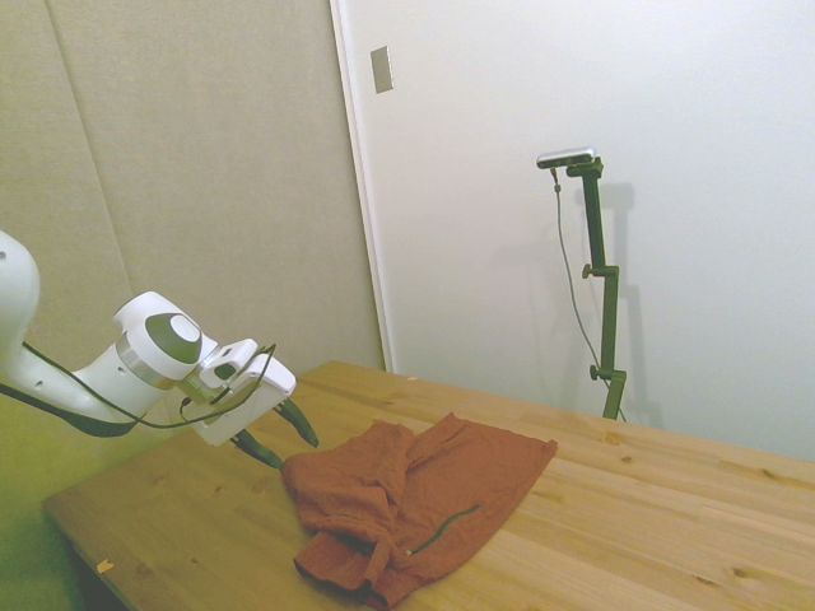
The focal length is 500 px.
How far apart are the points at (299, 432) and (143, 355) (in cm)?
26.8
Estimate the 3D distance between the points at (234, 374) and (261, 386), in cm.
4.3
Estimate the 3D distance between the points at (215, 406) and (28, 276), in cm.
36.5
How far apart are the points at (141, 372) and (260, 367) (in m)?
0.159
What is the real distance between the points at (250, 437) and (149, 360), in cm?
25.2
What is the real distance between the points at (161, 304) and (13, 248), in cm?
25.7
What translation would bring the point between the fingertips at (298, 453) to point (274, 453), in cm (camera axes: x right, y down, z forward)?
-4.4, 0.4, 1.4
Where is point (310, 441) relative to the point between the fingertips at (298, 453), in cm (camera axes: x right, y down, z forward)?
2.5, -3.0, -3.2
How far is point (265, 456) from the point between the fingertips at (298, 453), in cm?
5.5
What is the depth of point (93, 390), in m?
0.632
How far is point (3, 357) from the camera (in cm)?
51.2
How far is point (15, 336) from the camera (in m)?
0.503
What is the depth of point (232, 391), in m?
0.771
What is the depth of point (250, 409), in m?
0.782
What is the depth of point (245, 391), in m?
0.770
